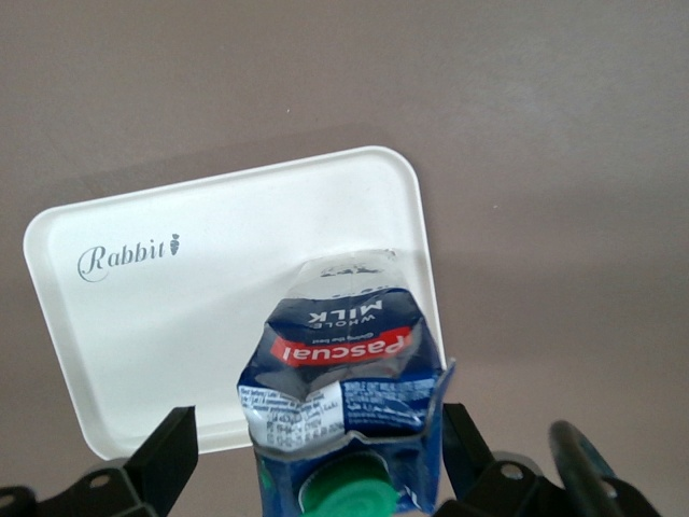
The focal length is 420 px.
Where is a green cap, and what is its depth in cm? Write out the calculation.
Location: (352, 487)
Opposite edges: (304, 485), (391, 485)
Span in the image = 391 − 304 = 87 px
Real span ≈ 2.8 cm
Distance = focal length × real span / span in the image = 420 × 2.8 / 87 = 13.5 cm
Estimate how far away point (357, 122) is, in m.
0.307
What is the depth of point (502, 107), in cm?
30.5
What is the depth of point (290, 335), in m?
0.174
